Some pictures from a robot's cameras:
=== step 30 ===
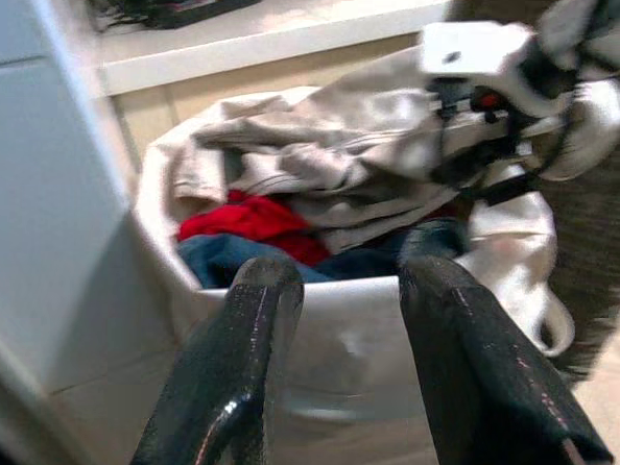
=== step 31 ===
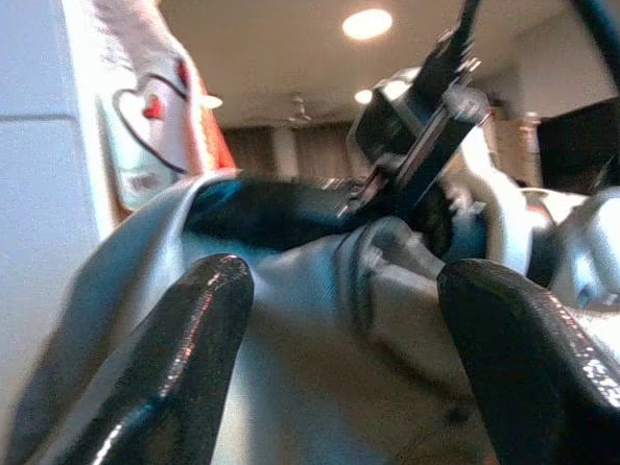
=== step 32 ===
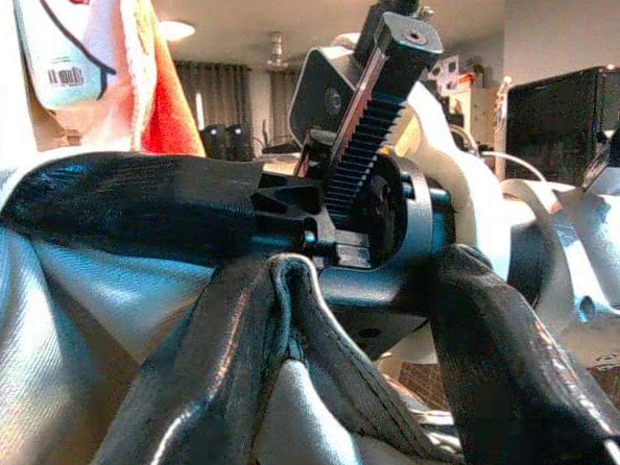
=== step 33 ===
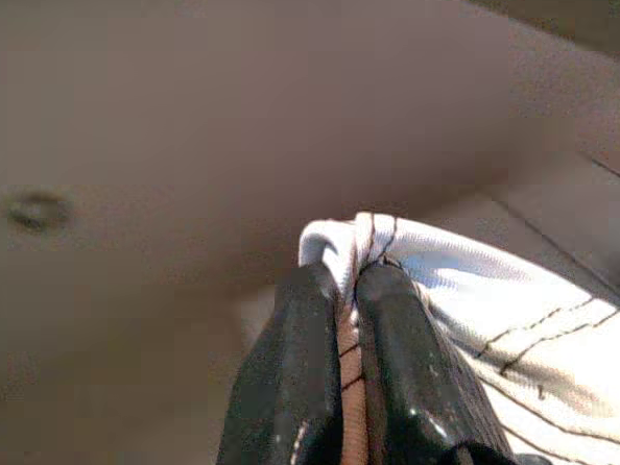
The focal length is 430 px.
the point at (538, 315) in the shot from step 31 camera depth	6.7 cm
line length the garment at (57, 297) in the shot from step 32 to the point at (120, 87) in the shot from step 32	36.6 cm
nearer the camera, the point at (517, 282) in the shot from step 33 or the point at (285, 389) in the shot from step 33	the point at (285, 389) in the shot from step 33
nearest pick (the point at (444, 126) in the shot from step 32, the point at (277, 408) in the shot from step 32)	the point at (277, 408) in the shot from step 32
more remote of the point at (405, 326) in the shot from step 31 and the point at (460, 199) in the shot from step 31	the point at (460, 199) in the shot from step 31
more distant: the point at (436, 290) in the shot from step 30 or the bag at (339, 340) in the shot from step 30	the bag at (339, 340) in the shot from step 30
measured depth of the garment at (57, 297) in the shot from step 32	9.1 cm
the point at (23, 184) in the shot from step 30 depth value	28.8 cm
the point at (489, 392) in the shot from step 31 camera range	7.7 cm
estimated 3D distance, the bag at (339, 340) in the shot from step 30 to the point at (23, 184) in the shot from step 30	23.7 cm
